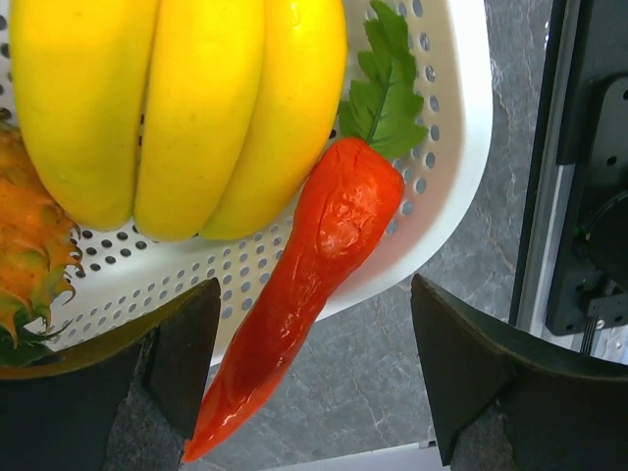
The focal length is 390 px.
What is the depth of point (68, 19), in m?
0.108
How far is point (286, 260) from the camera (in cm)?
15.7
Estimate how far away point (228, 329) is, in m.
0.189
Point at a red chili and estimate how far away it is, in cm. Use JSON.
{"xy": [349, 200], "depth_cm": 15.2}
